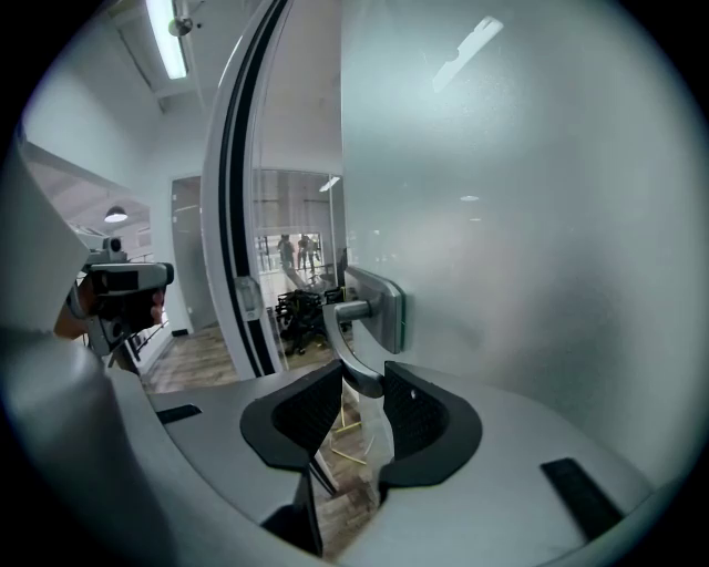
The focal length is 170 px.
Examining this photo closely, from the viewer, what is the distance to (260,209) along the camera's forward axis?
84.38 inches

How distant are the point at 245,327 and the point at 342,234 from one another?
2780 mm

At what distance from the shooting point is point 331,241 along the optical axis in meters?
2.820

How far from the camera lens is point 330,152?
2381 millimetres

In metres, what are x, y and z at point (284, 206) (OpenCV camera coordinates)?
(-1.126, -1.135, 2.295)

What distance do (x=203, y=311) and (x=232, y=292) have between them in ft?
8.935

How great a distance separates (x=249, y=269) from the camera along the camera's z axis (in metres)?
0.260

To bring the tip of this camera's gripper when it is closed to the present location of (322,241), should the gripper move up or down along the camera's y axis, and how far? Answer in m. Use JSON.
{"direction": "up", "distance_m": 0.716}

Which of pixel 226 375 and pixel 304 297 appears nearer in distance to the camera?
pixel 226 375

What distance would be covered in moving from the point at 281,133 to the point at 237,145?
2.842 meters

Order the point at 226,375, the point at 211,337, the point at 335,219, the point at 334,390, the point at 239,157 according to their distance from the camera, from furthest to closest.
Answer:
the point at 335,219, the point at 211,337, the point at 226,375, the point at 239,157, the point at 334,390

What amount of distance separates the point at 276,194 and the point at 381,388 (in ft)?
9.154

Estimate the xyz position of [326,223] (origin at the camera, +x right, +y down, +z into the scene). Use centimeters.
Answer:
(-54.1, -97.9, 270.4)

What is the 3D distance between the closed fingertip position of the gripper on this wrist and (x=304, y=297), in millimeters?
2117

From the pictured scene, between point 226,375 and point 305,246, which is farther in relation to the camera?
point 305,246

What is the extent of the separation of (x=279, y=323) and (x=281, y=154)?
8.257ft

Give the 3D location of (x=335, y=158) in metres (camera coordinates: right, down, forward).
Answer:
(-0.394, -2.072, 2.451)

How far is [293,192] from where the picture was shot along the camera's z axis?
230.3 centimetres

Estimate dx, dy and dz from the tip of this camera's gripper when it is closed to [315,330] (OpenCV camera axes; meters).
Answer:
(-0.488, 0.513, 1.734)

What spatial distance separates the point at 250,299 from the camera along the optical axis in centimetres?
27.6

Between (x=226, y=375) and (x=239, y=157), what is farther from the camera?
(x=226, y=375)

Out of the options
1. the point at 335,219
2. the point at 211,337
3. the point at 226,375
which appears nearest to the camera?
the point at 226,375

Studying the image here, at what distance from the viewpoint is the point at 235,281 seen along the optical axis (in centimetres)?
25.3

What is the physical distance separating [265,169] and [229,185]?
8.576 ft

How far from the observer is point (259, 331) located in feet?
0.970

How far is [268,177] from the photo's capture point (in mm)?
2063
